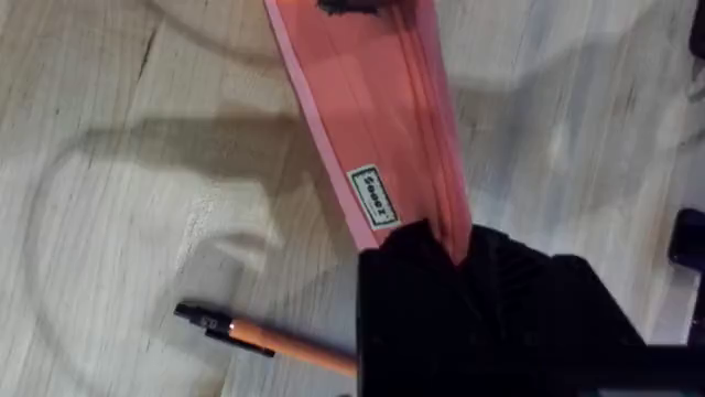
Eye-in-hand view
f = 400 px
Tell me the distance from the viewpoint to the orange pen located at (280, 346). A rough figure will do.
About 24 cm

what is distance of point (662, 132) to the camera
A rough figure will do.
About 32 cm

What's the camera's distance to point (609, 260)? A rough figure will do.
About 31 cm

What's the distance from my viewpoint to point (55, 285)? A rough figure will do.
About 22 cm

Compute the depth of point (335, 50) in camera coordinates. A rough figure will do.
About 20 cm

